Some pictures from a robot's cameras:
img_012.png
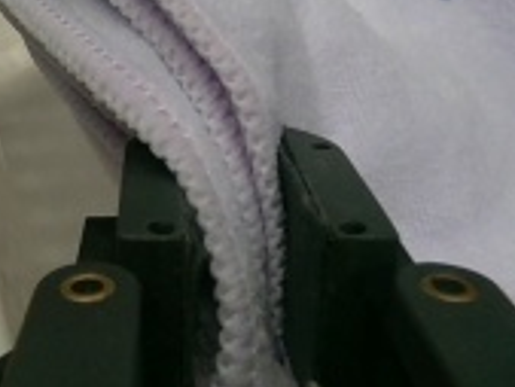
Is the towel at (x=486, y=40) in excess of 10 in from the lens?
No.
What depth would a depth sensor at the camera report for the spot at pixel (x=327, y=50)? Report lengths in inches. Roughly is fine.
5 in.
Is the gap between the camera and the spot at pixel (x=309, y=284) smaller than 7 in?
Yes.
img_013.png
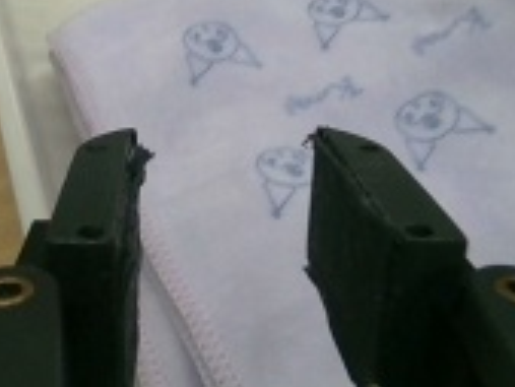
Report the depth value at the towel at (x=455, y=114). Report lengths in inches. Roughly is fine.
9 in.
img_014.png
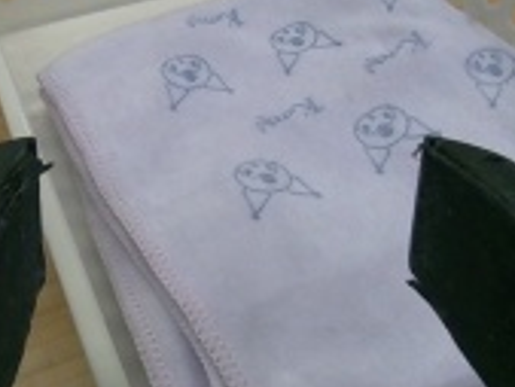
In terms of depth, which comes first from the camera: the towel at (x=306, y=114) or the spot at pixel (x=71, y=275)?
The spot at pixel (x=71, y=275).
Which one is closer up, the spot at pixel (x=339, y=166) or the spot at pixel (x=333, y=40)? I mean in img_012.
The spot at pixel (x=339, y=166).
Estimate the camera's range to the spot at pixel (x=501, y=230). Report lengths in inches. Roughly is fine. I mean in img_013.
8 in.
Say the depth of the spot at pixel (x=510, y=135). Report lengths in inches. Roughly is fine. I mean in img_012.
6 in.
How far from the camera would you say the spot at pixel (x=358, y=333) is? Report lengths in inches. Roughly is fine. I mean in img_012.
3 in.
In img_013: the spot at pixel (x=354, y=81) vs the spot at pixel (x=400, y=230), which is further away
The spot at pixel (x=354, y=81).
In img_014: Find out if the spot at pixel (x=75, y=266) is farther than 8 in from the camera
No.
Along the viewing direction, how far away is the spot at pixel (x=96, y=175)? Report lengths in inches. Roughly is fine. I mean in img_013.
4 in.
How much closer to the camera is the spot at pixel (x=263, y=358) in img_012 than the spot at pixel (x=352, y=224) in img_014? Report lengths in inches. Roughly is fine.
5 in.
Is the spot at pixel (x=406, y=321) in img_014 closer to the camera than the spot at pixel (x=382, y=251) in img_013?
No.
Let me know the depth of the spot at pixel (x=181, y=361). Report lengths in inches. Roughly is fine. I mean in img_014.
7 in.
